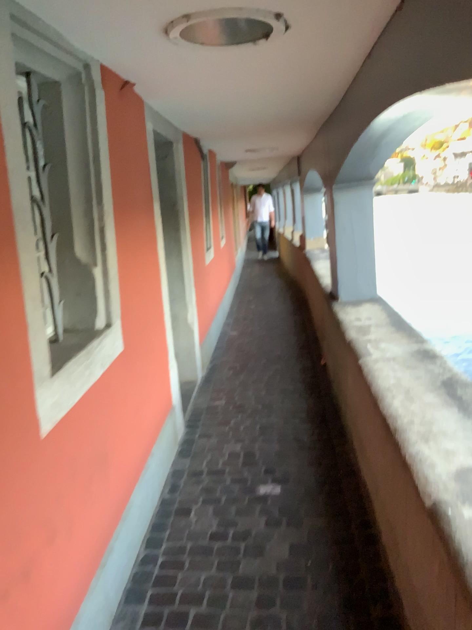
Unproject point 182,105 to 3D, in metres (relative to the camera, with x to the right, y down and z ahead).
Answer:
(-0.30, -1.15, 2.99)

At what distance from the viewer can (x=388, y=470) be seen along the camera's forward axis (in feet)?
6.27

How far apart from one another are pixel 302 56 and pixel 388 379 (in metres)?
1.38

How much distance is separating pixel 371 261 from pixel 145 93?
216 centimetres

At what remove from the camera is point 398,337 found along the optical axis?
2902 millimetres

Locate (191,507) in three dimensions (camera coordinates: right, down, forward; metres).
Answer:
(-0.20, 0.94, 2.49)

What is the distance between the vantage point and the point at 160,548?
2180 mm

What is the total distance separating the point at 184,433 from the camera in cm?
330

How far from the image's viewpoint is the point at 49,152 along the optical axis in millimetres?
1929

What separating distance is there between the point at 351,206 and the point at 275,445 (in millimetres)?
1857

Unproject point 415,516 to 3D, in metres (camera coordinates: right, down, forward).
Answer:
(0.56, 0.64, 1.62)

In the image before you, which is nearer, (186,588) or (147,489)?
(186,588)

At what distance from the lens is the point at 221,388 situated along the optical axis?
13.6 feet

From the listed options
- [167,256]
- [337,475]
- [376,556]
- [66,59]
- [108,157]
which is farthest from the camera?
[167,256]

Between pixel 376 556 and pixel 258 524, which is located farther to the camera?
pixel 258 524

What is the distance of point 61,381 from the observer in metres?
1.61

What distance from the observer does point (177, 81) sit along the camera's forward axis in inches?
92.7

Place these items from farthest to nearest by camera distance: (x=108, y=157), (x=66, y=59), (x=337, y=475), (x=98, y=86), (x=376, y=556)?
(x=337, y=475)
(x=108, y=157)
(x=376, y=556)
(x=98, y=86)
(x=66, y=59)

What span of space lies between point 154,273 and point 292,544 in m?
1.40

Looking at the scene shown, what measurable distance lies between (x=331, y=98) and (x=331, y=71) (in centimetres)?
64

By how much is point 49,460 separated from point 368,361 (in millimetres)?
1621

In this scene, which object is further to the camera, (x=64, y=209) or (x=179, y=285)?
(x=179, y=285)

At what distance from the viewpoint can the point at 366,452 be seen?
248 centimetres
